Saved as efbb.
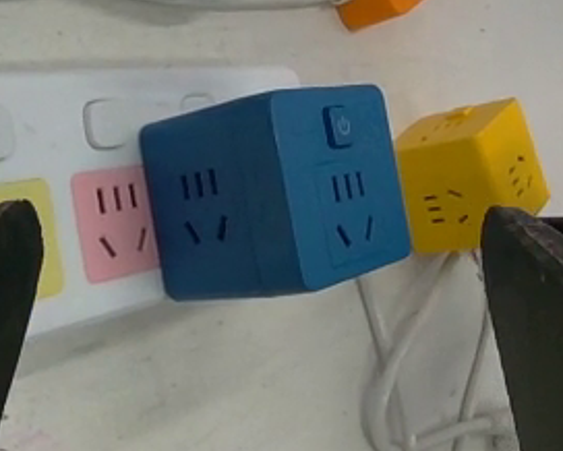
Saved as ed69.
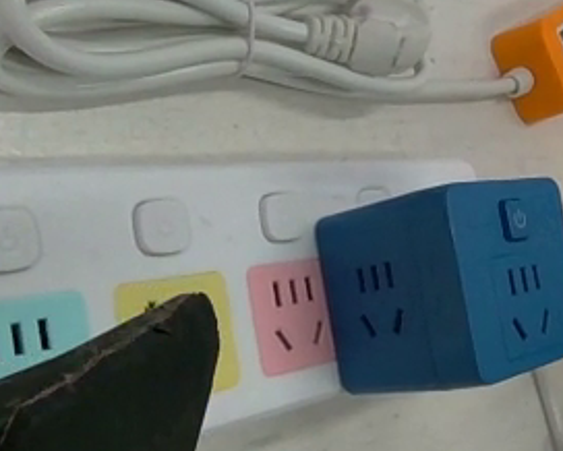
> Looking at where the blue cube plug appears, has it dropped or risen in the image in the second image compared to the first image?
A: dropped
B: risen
A: dropped
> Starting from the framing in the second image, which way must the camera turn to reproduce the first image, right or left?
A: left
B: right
B: right
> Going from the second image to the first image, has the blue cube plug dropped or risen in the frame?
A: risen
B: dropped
A: risen
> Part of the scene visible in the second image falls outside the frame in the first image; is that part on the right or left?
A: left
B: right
A: left
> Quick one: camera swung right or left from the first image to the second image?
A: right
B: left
B: left
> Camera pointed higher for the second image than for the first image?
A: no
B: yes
B: yes
